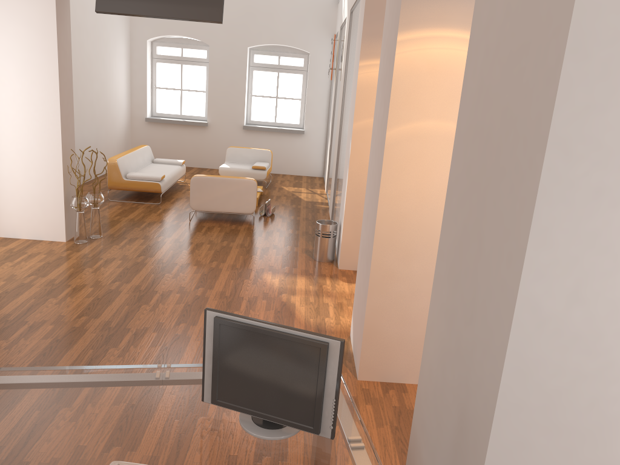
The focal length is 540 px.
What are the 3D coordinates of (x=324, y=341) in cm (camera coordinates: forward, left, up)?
(178, -5, -36)

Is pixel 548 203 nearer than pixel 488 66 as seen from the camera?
Yes

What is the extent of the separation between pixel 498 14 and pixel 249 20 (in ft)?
34.6

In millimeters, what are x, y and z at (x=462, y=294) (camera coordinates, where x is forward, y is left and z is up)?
(1599, -455, -185)

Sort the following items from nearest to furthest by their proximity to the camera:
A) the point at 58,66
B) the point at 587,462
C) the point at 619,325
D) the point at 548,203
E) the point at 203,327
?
1. the point at 548,203
2. the point at 619,325
3. the point at 587,462
4. the point at 203,327
5. the point at 58,66

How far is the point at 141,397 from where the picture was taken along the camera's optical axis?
2085mm

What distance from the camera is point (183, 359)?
385 cm

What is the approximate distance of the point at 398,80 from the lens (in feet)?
10.6

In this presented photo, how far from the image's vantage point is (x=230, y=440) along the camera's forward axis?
6.17ft

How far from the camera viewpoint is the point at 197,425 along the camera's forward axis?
195 centimetres

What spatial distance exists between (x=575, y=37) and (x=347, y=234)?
4879 mm

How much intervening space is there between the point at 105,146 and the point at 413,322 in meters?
8.39

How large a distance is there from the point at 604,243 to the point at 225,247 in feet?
18.2

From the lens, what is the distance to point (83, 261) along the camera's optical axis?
563 cm

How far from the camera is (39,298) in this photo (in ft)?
15.3

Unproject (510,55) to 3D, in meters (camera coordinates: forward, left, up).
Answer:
(1.36, -0.51, 0.45)

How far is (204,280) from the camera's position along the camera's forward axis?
17.7 ft

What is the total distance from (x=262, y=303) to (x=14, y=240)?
3.20 metres

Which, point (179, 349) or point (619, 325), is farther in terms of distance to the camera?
point (179, 349)

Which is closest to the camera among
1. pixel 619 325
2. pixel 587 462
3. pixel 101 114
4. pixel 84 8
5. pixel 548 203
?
pixel 548 203

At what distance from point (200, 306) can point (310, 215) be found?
152 inches

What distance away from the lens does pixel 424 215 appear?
11.3 feet

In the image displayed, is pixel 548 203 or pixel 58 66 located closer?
pixel 548 203
